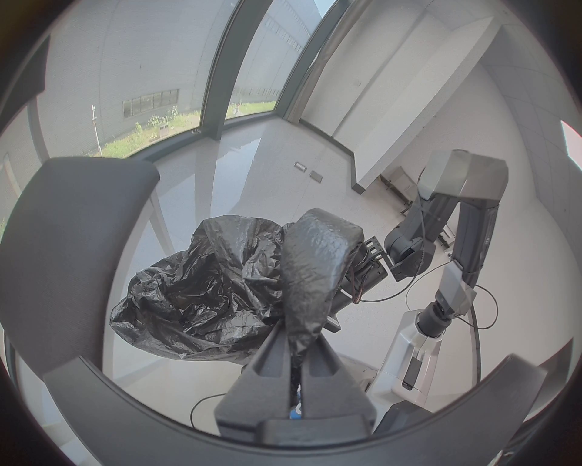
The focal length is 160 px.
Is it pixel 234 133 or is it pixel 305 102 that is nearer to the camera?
pixel 234 133

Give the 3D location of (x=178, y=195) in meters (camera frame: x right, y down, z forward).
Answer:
(-0.561, -0.186, 0.668)

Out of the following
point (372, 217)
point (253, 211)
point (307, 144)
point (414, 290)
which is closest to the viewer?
point (253, 211)

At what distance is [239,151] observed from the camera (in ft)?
3.566

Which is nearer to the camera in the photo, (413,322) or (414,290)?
(413,322)

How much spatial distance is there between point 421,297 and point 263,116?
2608 mm

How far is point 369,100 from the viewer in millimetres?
1732

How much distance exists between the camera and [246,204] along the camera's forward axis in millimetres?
836

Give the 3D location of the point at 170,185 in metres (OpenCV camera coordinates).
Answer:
(-0.626, -0.249, 0.676)

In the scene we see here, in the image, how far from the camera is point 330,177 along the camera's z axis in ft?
4.968

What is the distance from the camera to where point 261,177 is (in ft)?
3.342

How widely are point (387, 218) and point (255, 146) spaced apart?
161.1 centimetres

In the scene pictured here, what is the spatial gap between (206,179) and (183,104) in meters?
0.559

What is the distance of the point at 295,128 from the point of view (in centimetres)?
201.8

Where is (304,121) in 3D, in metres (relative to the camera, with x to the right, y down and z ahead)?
(0.220, -1.819, 2.233)

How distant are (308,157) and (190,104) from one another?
1.185m

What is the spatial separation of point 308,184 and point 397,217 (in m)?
1.479

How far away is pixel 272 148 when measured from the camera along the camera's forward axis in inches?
52.45

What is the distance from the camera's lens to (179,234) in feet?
1.911

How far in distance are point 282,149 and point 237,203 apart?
0.919 metres

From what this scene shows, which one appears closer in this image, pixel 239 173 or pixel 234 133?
pixel 239 173

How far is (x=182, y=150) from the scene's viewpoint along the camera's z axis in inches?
32.83

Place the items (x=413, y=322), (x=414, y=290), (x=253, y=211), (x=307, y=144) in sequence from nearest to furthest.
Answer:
(x=413, y=322) < (x=253, y=211) < (x=414, y=290) < (x=307, y=144)
